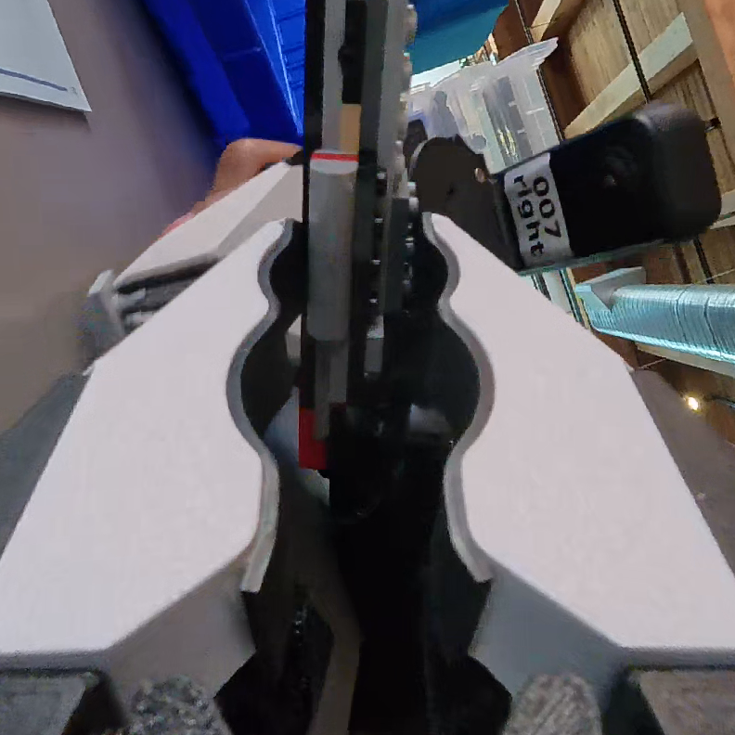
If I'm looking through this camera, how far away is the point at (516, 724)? The range from the camera to the point at (516, 724) is 61mm.
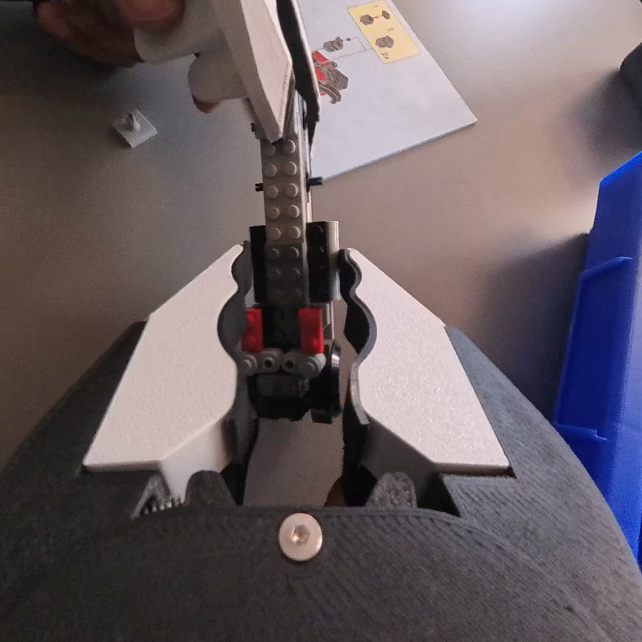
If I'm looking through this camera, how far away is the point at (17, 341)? The range from the camera to the point at (17, 341) is 155mm.
